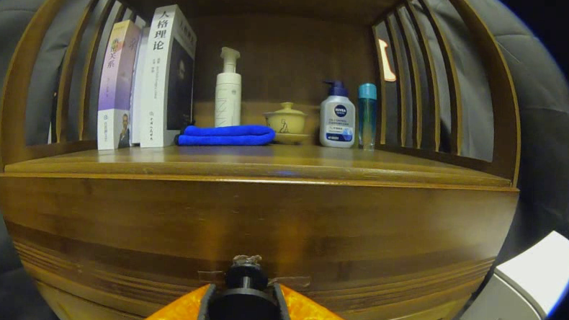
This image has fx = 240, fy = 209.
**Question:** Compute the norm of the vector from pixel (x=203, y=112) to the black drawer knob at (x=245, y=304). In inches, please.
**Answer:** 16.9 in

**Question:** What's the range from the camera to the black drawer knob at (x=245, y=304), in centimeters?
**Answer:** 9.5 cm

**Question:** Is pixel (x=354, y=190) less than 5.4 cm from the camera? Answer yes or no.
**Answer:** no

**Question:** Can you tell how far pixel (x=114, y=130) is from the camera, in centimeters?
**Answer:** 25.1 cm

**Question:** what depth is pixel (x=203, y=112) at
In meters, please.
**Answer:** 0.449 m

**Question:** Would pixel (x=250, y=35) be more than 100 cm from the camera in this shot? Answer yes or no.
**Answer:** no

